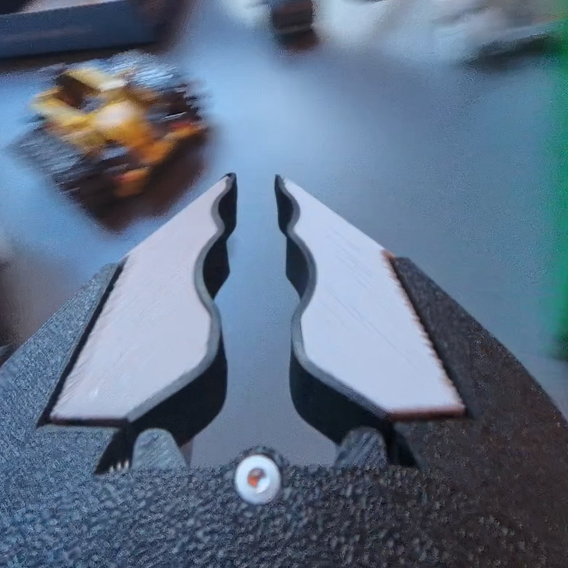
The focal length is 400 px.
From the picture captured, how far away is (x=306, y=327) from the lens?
0.081 meters

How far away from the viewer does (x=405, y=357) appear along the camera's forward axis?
7.7cm

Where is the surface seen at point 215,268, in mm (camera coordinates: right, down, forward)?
(-18, -5, 105)

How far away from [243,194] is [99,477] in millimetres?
282

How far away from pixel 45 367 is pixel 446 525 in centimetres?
6.5

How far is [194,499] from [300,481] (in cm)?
1.3

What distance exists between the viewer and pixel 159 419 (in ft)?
0.221

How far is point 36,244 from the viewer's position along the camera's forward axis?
13.49 inches

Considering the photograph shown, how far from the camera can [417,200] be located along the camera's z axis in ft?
0.930

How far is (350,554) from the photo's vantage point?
0.051 meters

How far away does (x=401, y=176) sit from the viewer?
0.966 ft

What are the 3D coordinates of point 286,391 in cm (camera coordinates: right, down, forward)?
(0.1, 6.0, 24.7)

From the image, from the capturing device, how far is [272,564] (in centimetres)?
5.0

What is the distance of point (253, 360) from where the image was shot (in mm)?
259

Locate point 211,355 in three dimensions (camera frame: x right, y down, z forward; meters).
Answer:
(-0.013, 0.012, 0.075)
